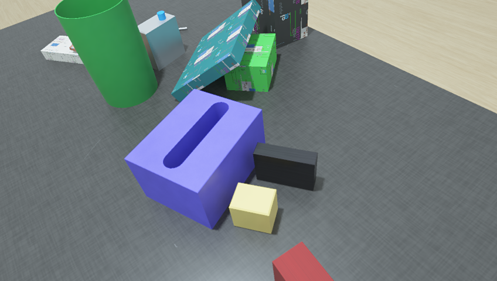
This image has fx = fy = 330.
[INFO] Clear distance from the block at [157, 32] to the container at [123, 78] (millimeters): 15
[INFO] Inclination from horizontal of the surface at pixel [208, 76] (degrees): 90
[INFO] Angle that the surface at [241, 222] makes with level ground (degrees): 90
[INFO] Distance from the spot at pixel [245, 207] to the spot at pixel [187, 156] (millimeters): 96
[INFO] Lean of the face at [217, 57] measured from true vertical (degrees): 55
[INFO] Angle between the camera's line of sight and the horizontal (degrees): 47
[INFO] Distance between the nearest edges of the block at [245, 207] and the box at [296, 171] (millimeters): 32
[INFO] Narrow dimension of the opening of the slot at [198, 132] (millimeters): 22
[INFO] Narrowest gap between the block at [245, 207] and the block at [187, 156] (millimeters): 12
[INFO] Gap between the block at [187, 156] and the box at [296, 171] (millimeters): 8
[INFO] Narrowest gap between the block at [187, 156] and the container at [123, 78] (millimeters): 122
